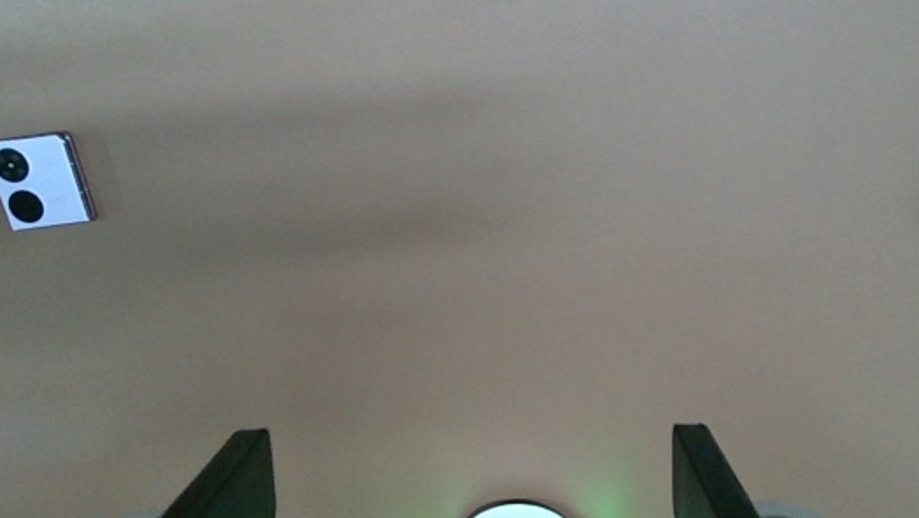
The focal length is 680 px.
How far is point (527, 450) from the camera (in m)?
0.71
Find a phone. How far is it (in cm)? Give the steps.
Position in the image: (37, 183)
Edges: (25, 138), (53, 225)
Span in pixels = sqrt((53 - 25)^2 + (225 - 138)^2) = 91 px
Real span: about 8.2 cm
Depth = focal length * real span / span in pixels = 680 * 8.2 / 91 = 61.3 cm
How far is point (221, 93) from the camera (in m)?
0.60
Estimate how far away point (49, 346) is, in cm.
68.0
